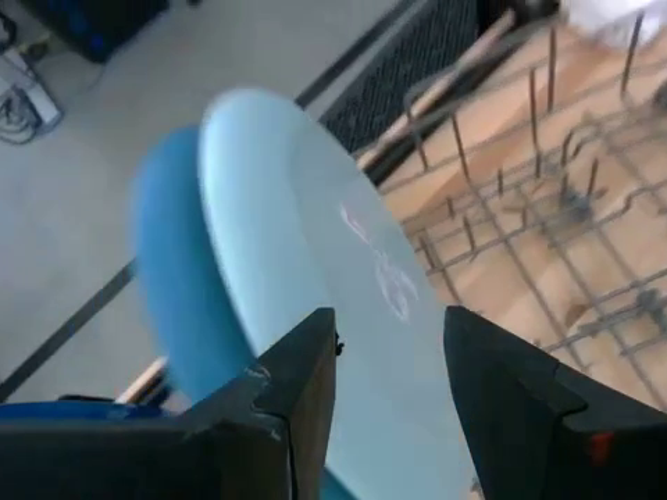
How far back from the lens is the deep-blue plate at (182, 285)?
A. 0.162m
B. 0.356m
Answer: A.
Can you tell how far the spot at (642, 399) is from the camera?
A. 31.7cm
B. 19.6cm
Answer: A.
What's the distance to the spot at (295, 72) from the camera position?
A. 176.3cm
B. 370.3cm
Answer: A.
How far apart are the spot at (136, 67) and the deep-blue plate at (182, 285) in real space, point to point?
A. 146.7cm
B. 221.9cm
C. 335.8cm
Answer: B.
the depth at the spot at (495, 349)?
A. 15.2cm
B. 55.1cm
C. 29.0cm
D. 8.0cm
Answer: D.
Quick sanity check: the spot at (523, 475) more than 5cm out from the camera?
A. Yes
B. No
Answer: A.
